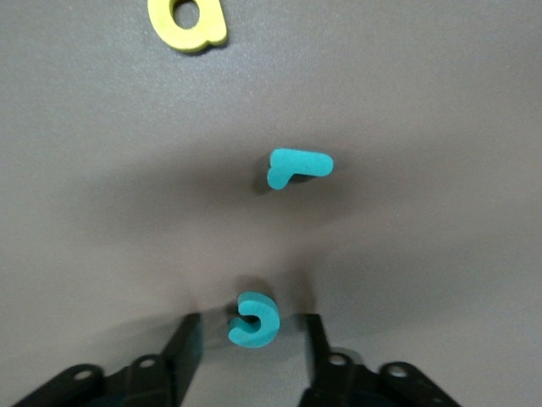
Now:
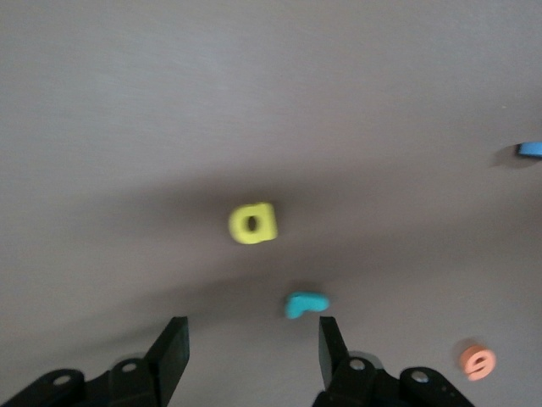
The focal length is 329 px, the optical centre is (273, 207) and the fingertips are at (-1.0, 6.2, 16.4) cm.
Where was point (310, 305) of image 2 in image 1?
[304, 163]
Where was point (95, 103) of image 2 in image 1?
out of view
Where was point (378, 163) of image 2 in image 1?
out of view
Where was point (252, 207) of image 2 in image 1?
out of view
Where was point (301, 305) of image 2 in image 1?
[288, 165]
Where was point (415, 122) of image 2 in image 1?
out of view
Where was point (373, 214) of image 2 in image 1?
out of view
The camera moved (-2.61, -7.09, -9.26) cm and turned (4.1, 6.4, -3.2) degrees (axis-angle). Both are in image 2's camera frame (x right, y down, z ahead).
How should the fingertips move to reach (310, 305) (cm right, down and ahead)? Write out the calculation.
In image 1: (304, 163)
Lens distortion: small
Without the rotation = (304, 163) rotated by (-4.1, -6.4, 3.2) degrees = (269, 188)
Disparity in y = 188 - 305 = -117 px
Pixels from centre = 188 - 207 = -19 px
Depth = (focal length · move down - pixels from centre · move ahead) / disparity = (329 · (-7.09) - (-19) · (-9.26)) / (-117) = (-2332.61 - 175.94) / (-117) = -2508.55 / (-117) = 21.4 cm
Right of the camera = (x - centre x) · depth / focal length = (310 - 273) · 21.4 / 329 = 2.4 cm
Down from the camera = (y - centre y) · depth / focal length = (305 - 207) · 21.4 / 329 = 6.4 cm
From the fingertips = (right, down, depth) - fingertips = (2.4, 6.4, 21.4) - (-1.0, 6.2, 16.4) = (3.4, 0.2, 5.0) cm
Would the fingertips close on that exact spot? no
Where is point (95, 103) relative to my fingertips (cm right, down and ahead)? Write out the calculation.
In image 1: out of view, so can't triangulate
Depth by eye ≈ 18.4 cm
Right of the camera = (x - centre x) · depth / focal length = (95 - 273) · 18.4 / 329 = -10.0 cm
Down from the camera = (y - centre y) · depth / focal length = (103 - 207) · 18.4 / 329 = -5.8 cm
From the fingertips = (right, down, depth) - fingertips = (-10.0, -5.8, 18.4) - (-1.0, 6.2, 16.4) = (-9.0, -12.0, 2.0) cm
Would the fingertips close on that exact spot? no
